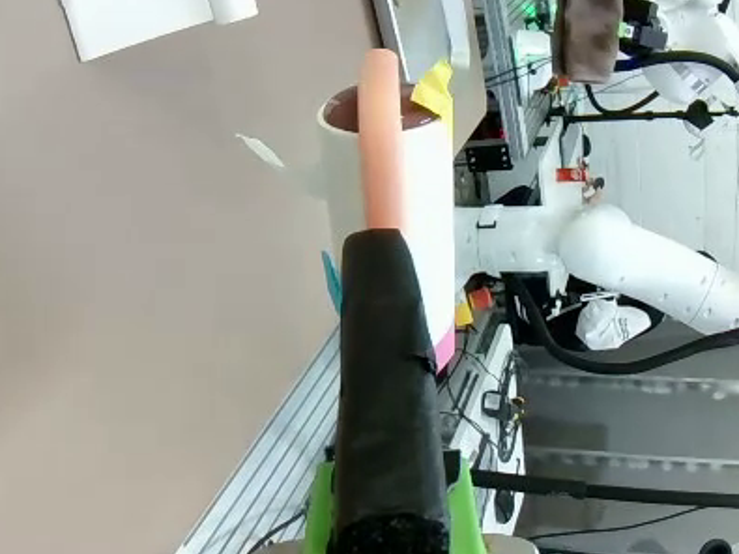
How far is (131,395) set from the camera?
0.43 m

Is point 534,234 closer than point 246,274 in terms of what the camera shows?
No

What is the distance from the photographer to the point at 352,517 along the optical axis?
103 millimetres

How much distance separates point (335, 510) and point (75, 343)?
0.32m

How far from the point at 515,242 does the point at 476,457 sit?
469 mm

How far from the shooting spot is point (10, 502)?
332 millimetres

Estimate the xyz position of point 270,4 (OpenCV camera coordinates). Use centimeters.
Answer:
(-8.5, -23.8, 55.7)

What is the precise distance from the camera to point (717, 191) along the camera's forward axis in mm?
3560

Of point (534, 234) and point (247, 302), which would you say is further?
point (534, 234)

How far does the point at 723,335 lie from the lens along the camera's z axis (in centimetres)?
99.5

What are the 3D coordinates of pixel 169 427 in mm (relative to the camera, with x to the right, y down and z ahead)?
(-142, 107, 460)

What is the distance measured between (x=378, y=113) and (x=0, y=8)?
0.26 metres

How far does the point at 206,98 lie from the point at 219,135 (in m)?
0.03

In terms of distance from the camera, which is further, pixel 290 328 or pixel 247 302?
pixel 290 328

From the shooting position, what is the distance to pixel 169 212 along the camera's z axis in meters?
0.46

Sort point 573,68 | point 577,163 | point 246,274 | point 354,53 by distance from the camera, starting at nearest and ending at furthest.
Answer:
1. point 246,274
2. point 354,53
3. point 573,68
4. point 577,163

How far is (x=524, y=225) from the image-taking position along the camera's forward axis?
1.07 meters

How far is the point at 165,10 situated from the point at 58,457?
0.904 feet

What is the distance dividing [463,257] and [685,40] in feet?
1.72

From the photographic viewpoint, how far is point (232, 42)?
0.51m

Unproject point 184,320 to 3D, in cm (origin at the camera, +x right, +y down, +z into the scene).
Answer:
(-13.3, 3.2, 47.4)

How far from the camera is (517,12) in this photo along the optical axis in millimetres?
2059

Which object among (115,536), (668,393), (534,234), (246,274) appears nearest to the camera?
(115,536)
